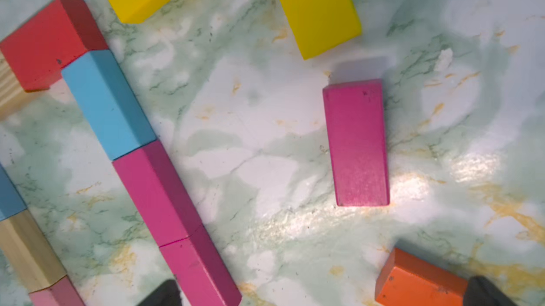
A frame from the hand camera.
1. From this photo, how wide is the magenta block at pixel (352, 100)? [cm]
2.7 cm
2. Kindly provide the distance between the magenta block at pixel (352, 100) and the orange block at pixel (419, 290). [cm]
~10.5 cm
3. What's your best estimate of how long the magenta block at pixel (352, 100) is? [cm]
around 6.0 cm
4. From where this photo was taken, how far away is the orange block at pixel (419, 290)? [cm]
The camera is 16.0 cm from the orange block at pixel (419, 290).
5. What's the camera depth reading for the magenta block at pixel (352, 100)? [cm]
Roughly 14.0 cm.
